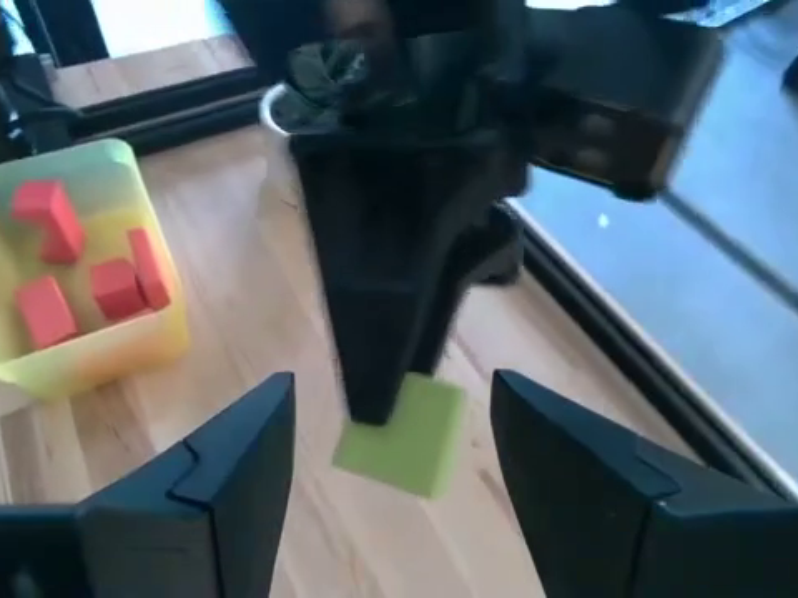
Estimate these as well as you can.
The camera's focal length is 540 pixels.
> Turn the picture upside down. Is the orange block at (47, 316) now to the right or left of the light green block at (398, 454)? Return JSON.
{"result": "right"}
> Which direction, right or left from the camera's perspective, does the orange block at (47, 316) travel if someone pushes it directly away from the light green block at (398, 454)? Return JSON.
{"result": "left"}
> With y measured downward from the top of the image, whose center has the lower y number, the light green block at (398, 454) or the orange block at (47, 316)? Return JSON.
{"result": "the orange block"}
